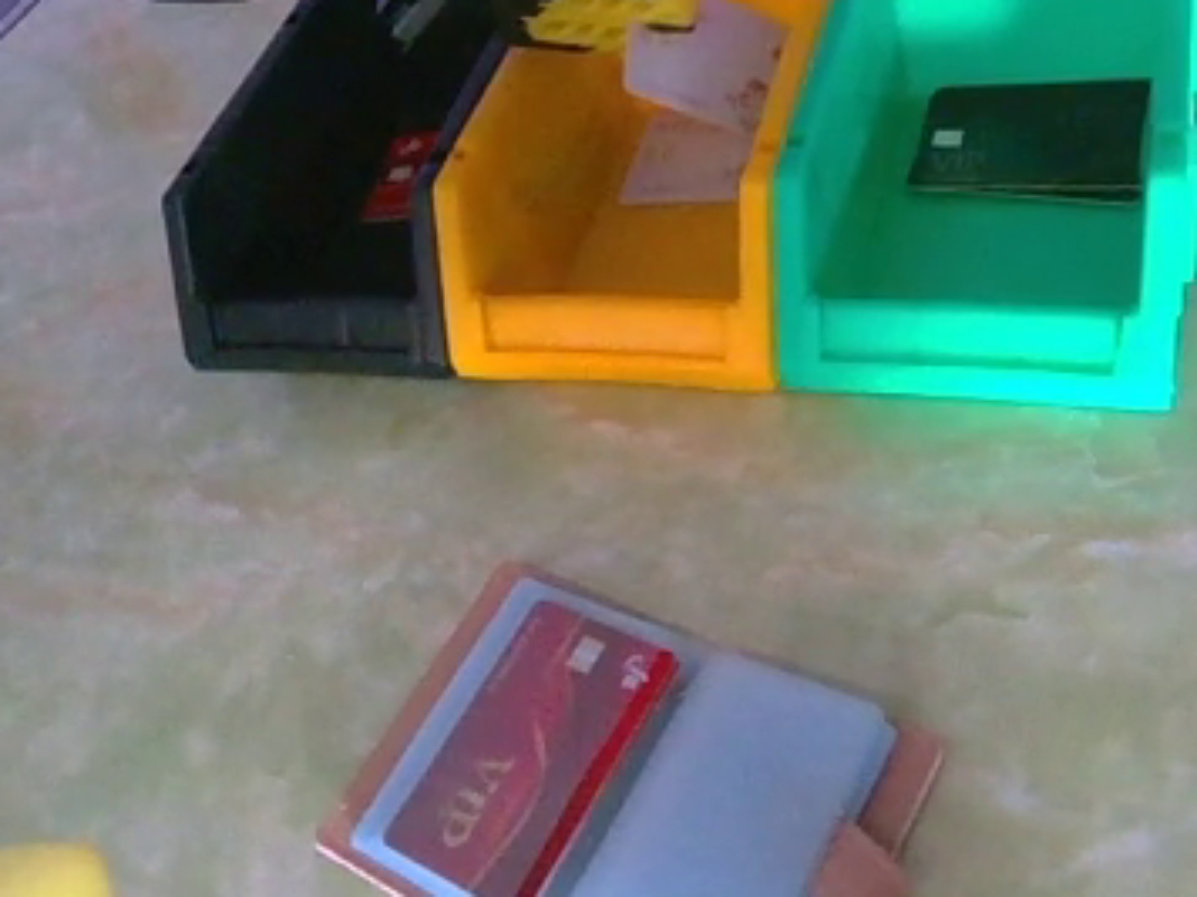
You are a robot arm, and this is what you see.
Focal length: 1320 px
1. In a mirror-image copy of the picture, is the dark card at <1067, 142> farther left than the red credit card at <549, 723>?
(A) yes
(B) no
A
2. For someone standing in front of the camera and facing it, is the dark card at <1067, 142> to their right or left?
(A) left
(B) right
A
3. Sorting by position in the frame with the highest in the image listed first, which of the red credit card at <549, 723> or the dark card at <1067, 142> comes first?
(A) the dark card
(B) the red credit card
A
